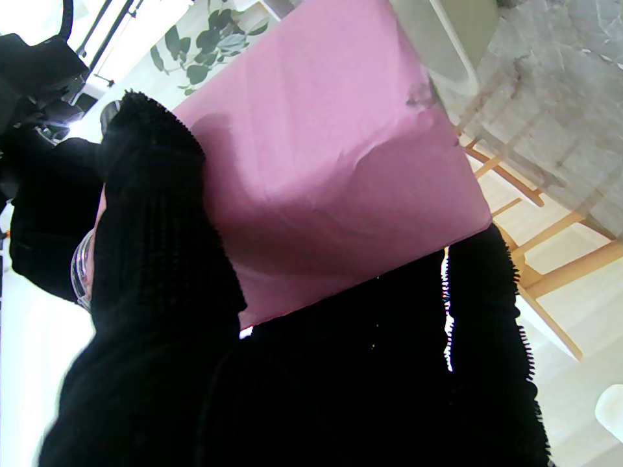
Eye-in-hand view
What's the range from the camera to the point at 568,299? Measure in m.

Around 0.354 m.

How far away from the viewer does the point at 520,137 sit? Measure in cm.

Around 35.7 cm.

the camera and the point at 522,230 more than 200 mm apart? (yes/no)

Yes.

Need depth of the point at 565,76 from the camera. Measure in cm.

Around 21.4 cm.

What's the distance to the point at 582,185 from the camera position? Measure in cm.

Around 32.1 cm.

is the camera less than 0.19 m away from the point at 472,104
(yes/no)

No.

